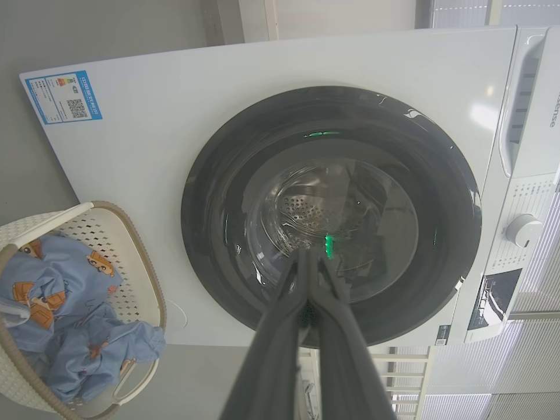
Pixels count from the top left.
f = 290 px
In terms of distance to the camera, which is greater: pixel (76, 377) or pixel (62, 138)?

pixel (62, 138)

Work out how far pixel (44, 151) is from the camera's viewpoint. Measure in cm.

49.1

the camera and pixel (422, 318) more than 60 centimetres apart?

no

Pixel (210, 304) and pixel (316, 105): which is further from the camera?

pixel (210, 304)

